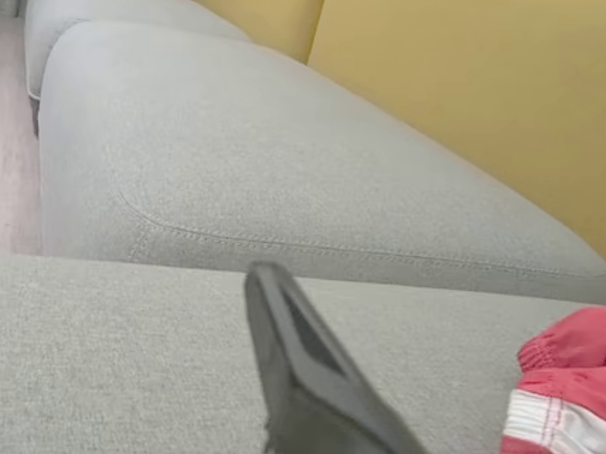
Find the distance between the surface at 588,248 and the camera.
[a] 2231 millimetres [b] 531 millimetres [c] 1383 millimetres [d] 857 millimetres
[d] 857 millimetres
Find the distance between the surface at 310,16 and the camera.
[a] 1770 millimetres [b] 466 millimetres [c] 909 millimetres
[a] 1770 millimetres
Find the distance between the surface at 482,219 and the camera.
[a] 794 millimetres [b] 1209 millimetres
[a] 794 millimetres
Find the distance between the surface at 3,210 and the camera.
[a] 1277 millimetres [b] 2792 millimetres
[a] 1277 millimetres
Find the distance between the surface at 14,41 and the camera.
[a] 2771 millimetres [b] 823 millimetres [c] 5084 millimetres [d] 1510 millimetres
[a] 2771 millimetres
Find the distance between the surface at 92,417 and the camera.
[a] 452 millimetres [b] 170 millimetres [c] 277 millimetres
[c] 277 millimetres
